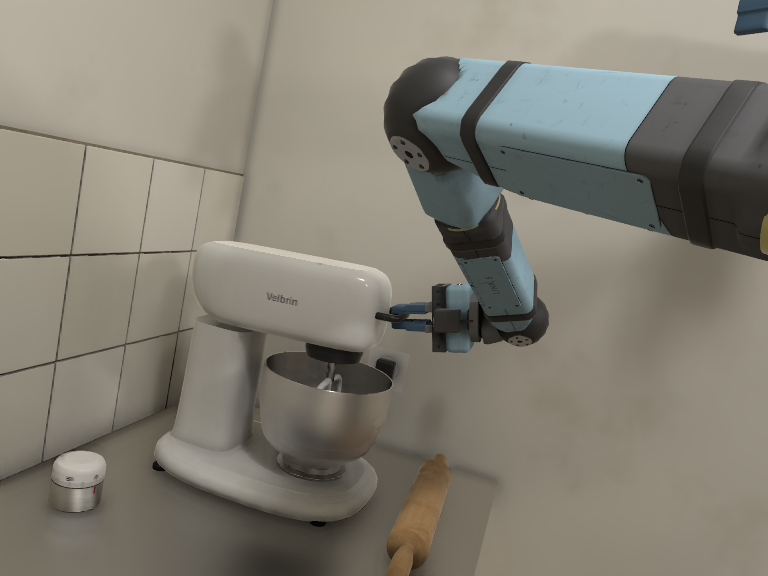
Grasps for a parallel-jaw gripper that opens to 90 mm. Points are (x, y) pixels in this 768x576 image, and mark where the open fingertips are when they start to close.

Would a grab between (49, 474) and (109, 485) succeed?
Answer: Yes

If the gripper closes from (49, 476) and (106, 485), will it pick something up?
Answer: Yes

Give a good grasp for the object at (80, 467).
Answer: [[41, 481], [111, 481]]

